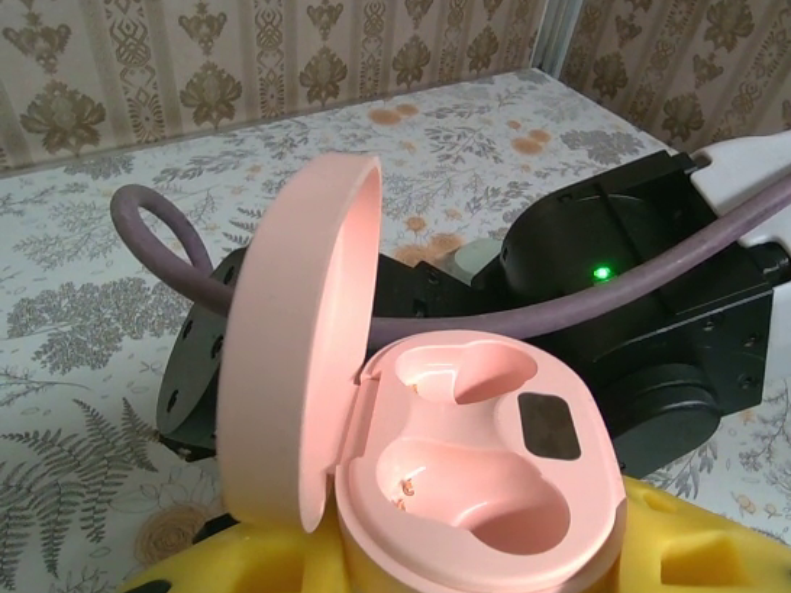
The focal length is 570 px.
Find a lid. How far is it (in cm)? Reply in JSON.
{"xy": [294, 348], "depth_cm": 4.9}
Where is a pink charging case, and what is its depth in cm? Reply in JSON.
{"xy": [461, 445], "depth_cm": 8.1}
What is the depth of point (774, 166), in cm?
16.3
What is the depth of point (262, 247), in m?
0.05
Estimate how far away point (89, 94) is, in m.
0.53
